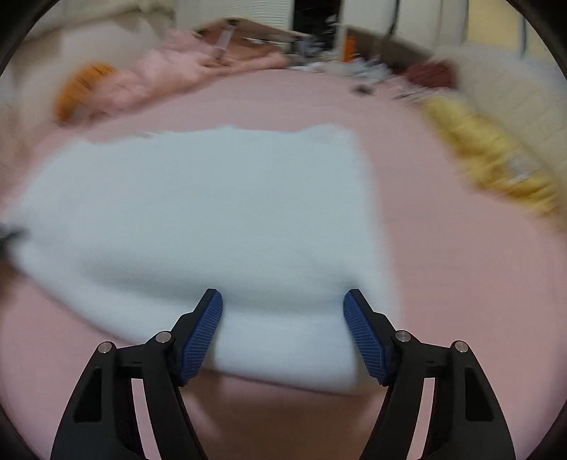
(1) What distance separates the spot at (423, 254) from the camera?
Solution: 0.160 m.
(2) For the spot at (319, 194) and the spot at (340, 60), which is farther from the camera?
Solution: The spot at (340, 60).
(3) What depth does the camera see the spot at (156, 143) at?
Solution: 0.260 m.
